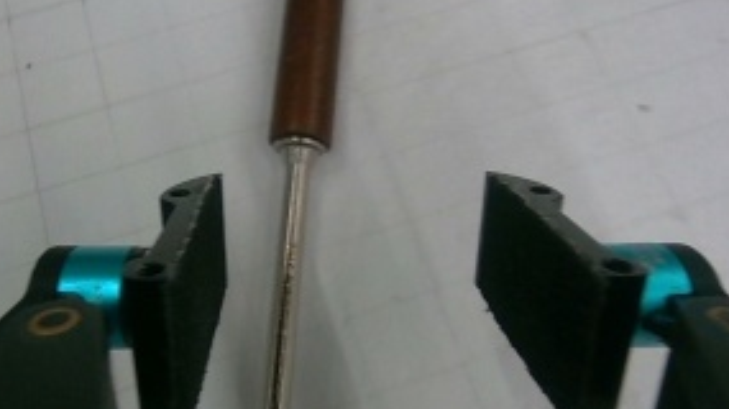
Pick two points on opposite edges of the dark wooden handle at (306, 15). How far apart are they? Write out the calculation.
Actual size ≈ 1.5 cm
Endpoints: (287, 14), (340, 19)
Size in the image = √((340 - 287)² + (19 - 14)²) = 53 px
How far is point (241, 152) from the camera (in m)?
0.156
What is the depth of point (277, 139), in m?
0.145
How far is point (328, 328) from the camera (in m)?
0.142
